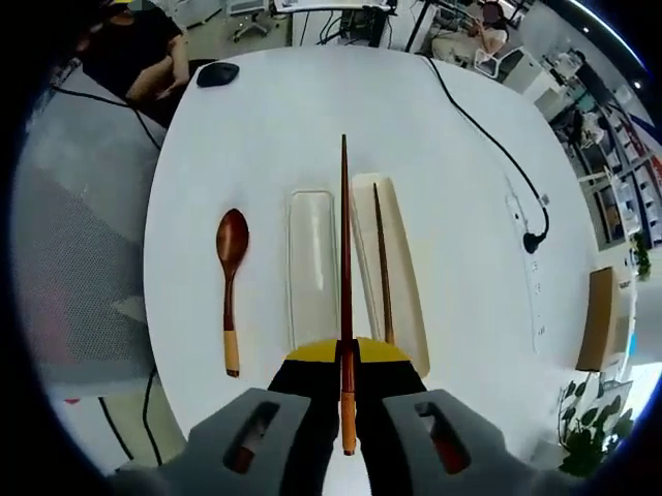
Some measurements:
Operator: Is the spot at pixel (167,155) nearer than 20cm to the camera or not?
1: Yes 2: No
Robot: 2
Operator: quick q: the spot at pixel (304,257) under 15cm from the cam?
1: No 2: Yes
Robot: 1
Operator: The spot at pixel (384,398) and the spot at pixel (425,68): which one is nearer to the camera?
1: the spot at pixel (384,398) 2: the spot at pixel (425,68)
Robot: 1
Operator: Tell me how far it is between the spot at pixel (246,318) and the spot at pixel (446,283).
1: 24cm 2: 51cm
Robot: 1
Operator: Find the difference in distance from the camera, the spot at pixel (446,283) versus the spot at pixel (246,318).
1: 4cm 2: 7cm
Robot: 1
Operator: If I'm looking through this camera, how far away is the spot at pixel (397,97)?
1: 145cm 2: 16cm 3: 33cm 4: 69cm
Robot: 3
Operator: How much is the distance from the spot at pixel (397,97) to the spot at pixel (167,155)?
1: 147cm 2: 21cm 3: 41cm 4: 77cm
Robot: 3
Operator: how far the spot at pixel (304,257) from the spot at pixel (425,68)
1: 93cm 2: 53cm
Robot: 2
